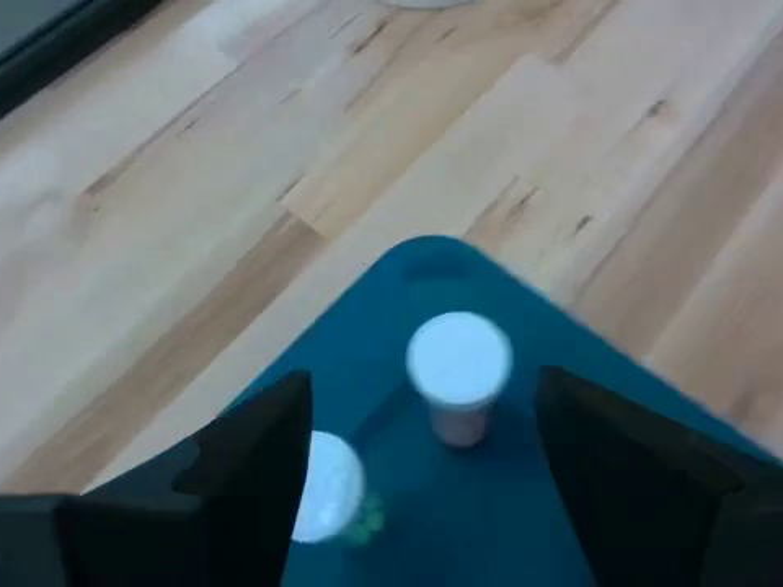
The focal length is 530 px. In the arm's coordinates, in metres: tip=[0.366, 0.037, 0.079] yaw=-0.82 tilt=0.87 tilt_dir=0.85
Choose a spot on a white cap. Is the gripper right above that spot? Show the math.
White cap: at (459, 351)
Where the gripper would land: (429, 476)
Offset right in the image ≈ 0.011 m
Offset up in the image ≈ 0.020 m
Image right, in the arm's axes = (cos(yaw), sin(yaw)) = (cos(-0.82), sin(-0.82)) = (0.682, -0.731)
Image up, in the arm's axes = (-sin(yaw), cos(yaw)) = (0.731, 0.682)
Move = offset right * image right + offset up * image up = 0.011 * (0.682, -0.731) + 0.020 * (0.731, 0.682) = (0.022, 0.006) m
Target = tip + move = (0.366, 0.037) + (0.022, 0.006) = (0.388, 0.043) m
Length of the move = sqrt(0.022^2 + 0.006^2) = 0.023 m
Lined up (within 0.02 m)? 0.023 >= 0.02, so no
